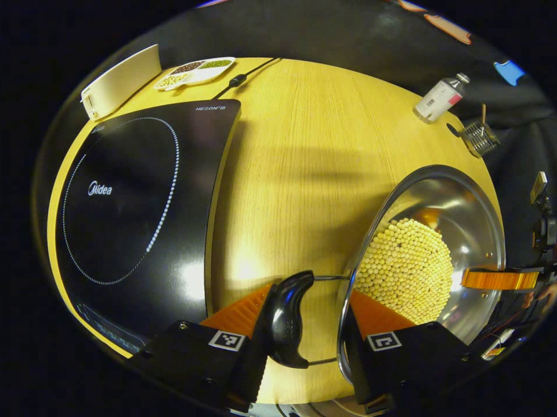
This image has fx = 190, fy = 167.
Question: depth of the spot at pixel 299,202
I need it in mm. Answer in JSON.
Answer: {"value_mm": 185}

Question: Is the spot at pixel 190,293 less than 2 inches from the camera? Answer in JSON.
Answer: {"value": false}

